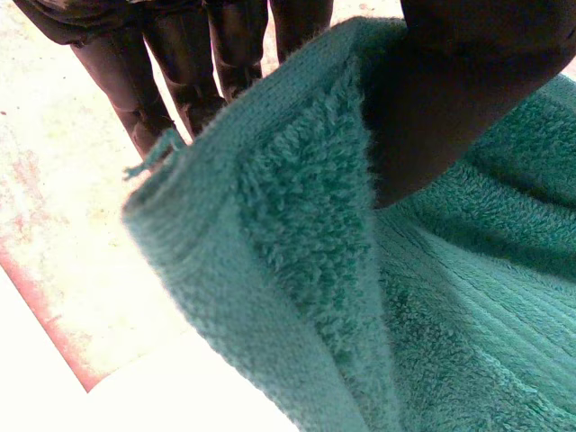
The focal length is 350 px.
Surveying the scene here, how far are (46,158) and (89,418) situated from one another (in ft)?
1.359

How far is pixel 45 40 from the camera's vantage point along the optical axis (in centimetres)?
56.5

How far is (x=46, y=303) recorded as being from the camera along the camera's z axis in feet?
1.982

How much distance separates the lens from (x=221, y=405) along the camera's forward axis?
39.6 cm

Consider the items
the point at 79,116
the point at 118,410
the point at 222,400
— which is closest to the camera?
the point at 222,400

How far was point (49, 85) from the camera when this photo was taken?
1.876 feet

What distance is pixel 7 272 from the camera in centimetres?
58.7

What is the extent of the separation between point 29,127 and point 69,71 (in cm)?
11.3

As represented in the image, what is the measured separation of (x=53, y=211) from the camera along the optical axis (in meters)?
0.592

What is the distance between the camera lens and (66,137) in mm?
584

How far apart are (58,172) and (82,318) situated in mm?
256

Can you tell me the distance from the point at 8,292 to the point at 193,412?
15.52 inches

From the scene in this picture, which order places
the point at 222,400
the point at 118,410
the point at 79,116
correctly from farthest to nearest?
the point at 79,116
the point at 118,410
the point at 222,400

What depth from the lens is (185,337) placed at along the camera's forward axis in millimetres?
637

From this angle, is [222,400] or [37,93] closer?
[222,400]

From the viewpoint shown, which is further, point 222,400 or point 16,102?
point 16,102

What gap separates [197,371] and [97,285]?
259 millimetres

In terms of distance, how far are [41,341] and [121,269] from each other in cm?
16.6

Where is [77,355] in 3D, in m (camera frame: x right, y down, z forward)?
(-0.375, 0.244, 0.622)

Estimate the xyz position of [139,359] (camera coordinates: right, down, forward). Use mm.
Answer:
(-273, 256, 639)

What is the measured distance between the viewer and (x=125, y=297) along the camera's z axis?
630mm

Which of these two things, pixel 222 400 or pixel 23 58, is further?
pixel 23 58

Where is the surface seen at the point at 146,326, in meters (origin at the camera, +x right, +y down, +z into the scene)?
(-0.261, 0.196, 0.642)
